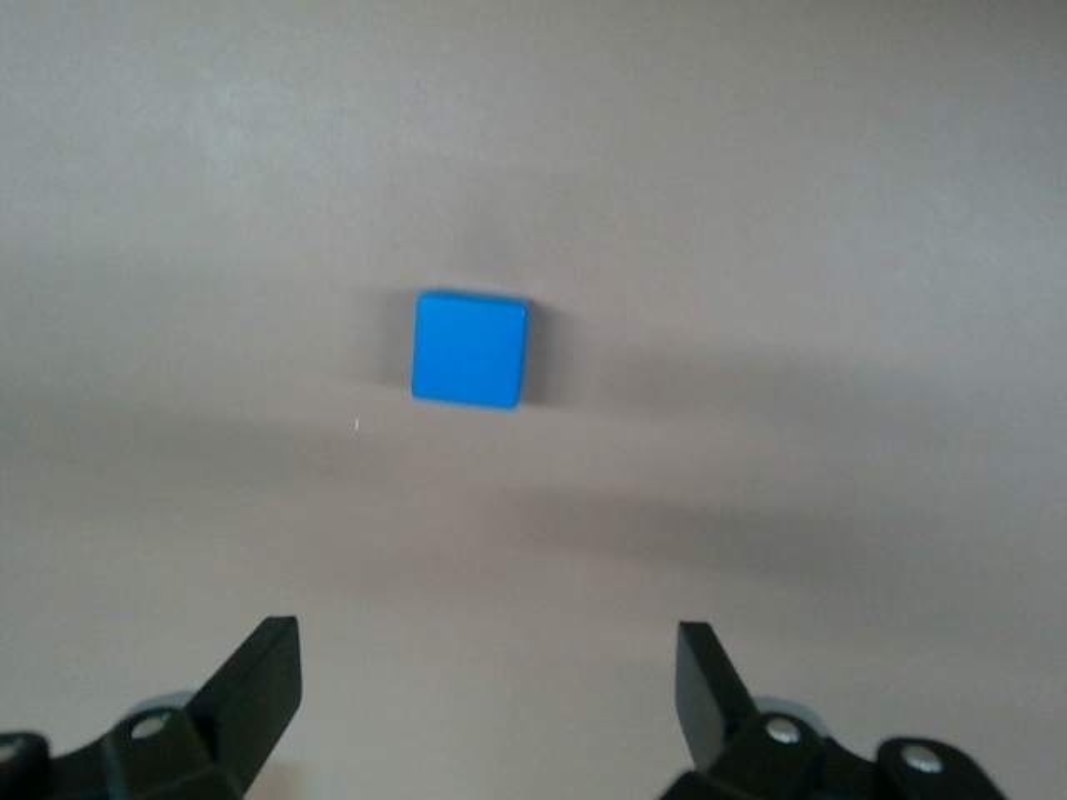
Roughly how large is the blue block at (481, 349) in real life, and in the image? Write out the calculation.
True size ≈ 5.0 cm
Edge pixels: (415, 343), (524, 354)
Size in the image = √((524 - 415)² + (354 - 343)²) = 110 px
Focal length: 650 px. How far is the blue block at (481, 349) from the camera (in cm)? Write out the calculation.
Distance = focal length × true size / size in the image = 650 × 5.0 / 110 = 29.5 cm
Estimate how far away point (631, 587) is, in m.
0.378
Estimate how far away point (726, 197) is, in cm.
32.5
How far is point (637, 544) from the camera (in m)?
0.372
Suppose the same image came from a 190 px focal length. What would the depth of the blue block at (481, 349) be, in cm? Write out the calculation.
Distance = focal length × true size / size in the image = 190 × 5.0 / 110 = 8.6 cm
